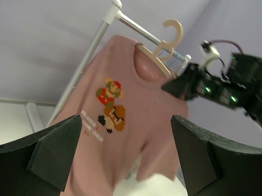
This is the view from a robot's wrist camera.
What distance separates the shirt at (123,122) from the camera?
22.8 inches
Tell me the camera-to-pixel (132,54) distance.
21.0 inches
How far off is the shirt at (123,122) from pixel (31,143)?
19.8 inches
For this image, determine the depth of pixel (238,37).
30.0 inches
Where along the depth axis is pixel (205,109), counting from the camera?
33.2 inches
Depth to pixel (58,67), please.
27.6 inches
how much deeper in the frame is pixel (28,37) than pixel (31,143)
19.1 inches
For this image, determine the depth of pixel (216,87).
14.3 inches
